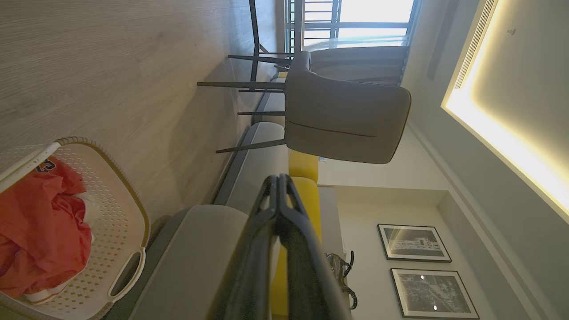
From the look of it, the lit ceiling strip at 502,133 is 7 feet from the camera.
The vector from the grey upholstered chair at 346,120 to the lit ceiling strip at 502,133 has a length of 7 feet.
From where the picture was taken, the grey upholstered chair at 346,120 is about 3 feet away.
Point 423,131 lies at roughly 11 feet from the camera.
The vector from point 466,244 to point 78,94 has a length of 11 feet.
The distance between the lens and point 239,207 is 4 feet.
Point 466,244 lies at roughly 8 feet from the camera.
Looking at point 78,94 and point 422,306, what sits nearer the lens is point 78,94.
